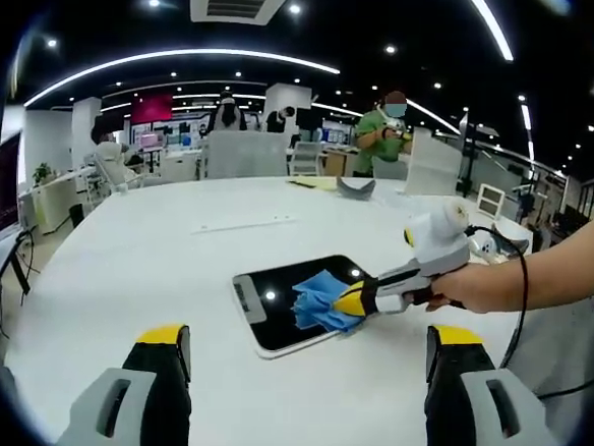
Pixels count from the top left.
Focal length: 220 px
Between pixel (257, 89) and pixel (145, 312), how far is it?
(A) 6729 mm
(B) 10476 mm
Answer: (A)
Between pixel (333, 334) and pixel (264, 171), how far is it?
(A) 1054 mm
(B) 2306 mm
(C) 1559 mm
(D) 712 mm
Answer: (A)
Between pixel (398, 193) and pixel (314, 64), how far is it?
(A) 4401 mm
(B) 10428 mm
(C) 6774 mm
Answer: (A)
Estimate how far from the lens pixel (398, 193) is.
(A) 296 mm
(B) 158 mm
(C) 1048 mm
(D) 557 mm
Answer: (C)
Does the camera see pixel (257, 89) at a greater distance than pixel (145, 312)?
(A) Yes
(B) No
Answer: (A)
